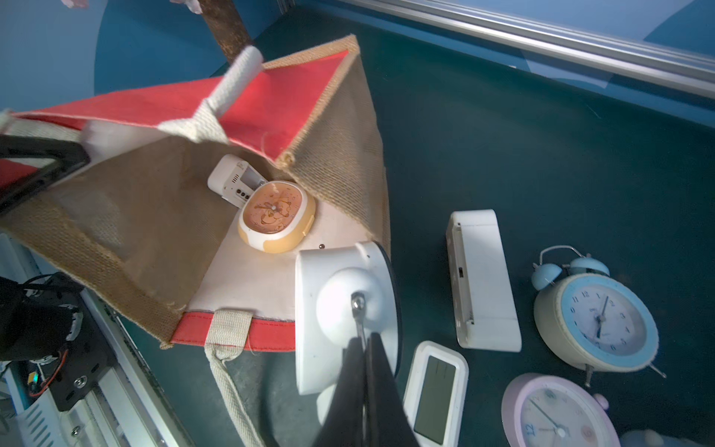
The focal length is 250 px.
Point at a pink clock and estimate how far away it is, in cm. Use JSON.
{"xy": [553, 410], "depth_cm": 24.4}
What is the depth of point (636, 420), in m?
0.250
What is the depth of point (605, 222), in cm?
34.1
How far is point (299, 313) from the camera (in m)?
0.106
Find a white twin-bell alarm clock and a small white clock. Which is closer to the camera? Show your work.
White twin-bell alarm clock: pixel (340, 310), depth ≈ 9.9 cm
Small white clock: pixel (235, 182), depth ≈ 34.3 cm
Depths: 9.9 < 34.3
Closer to the camera: white twin-bell alarm clock
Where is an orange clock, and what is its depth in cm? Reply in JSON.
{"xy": [275, 214], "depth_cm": 34.6}
